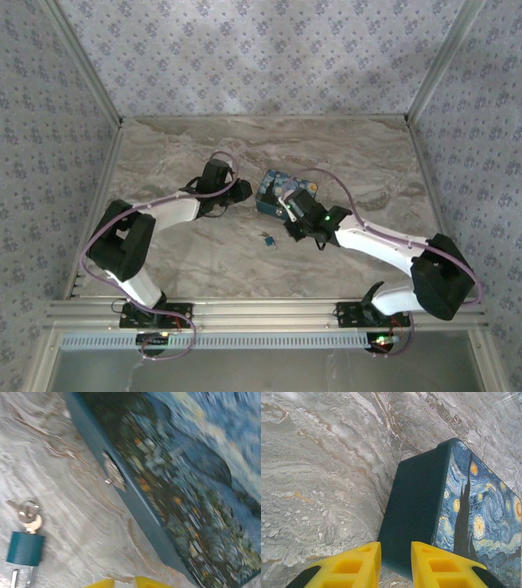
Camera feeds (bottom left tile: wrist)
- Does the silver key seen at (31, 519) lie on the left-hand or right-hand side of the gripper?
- Left.
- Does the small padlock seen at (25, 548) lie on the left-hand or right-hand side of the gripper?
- Left.
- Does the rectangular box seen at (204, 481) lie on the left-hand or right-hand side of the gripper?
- Right.
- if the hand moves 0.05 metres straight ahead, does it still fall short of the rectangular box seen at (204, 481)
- No.
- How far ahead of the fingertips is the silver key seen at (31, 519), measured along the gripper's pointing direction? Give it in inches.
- 3.1 inches.
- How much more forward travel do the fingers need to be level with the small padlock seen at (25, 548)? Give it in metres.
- 0.058 metres.
